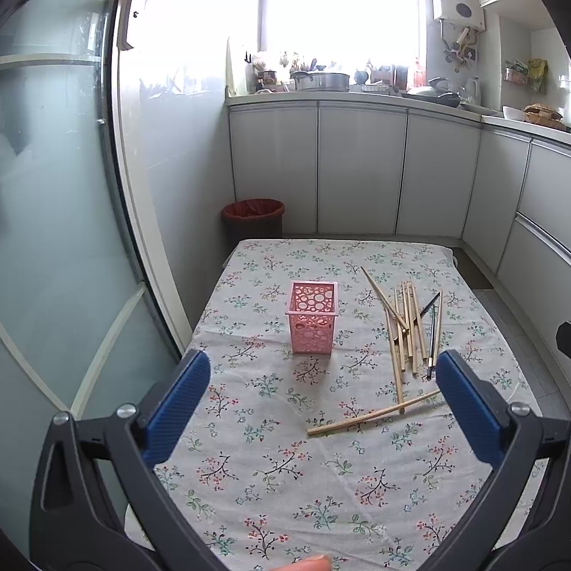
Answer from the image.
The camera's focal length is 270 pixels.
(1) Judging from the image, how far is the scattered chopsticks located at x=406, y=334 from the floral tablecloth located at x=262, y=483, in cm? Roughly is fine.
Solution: Straight line: 35 cm.
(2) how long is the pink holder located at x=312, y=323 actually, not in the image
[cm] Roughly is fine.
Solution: I'd say 12 cm.
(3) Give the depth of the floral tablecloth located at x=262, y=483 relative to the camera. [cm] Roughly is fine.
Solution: Somewhere near 25 cm.
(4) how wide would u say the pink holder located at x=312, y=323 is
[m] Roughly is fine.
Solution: 0.07 m or so.
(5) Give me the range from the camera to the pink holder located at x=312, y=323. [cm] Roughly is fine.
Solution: The pink holder located at x=312, y=323 sits about 40 cm away.
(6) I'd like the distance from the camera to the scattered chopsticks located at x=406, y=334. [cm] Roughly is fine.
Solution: It's 47 cm away.
